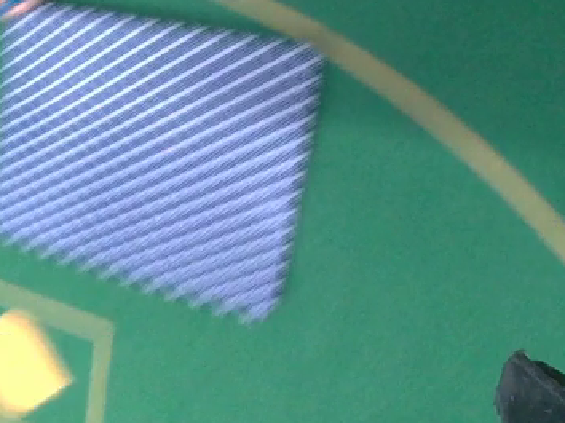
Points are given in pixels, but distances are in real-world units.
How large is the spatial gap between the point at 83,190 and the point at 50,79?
0.03 metres

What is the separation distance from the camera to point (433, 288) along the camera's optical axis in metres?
0.14

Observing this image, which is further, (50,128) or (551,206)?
(50,128)

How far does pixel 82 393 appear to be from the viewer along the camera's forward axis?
0.17m

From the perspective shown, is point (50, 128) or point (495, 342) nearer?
point (495, 342)

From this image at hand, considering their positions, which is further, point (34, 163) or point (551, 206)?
point (34, 163)

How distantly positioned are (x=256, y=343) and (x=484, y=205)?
62 mm

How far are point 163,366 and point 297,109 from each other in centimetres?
7.5

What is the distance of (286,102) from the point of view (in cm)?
13.6

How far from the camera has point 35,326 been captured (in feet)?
0.57

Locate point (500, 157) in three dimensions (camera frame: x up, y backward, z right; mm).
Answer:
(11, -126, 43)

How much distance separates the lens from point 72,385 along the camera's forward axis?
17.3 cm

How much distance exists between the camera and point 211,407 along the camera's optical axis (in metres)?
0.16

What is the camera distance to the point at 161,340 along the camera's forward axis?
0.16 meters

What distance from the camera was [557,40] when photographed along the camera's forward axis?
118 millimetres

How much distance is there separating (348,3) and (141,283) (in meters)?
0.08

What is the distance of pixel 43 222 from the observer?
0.16 m

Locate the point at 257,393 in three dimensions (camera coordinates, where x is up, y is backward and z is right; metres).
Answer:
(-0.044, -0.153, -0.006)

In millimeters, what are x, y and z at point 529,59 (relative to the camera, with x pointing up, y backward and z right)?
(29, -121, 47)

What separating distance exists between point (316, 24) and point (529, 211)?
0.188ft

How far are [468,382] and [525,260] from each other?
0.095 ft
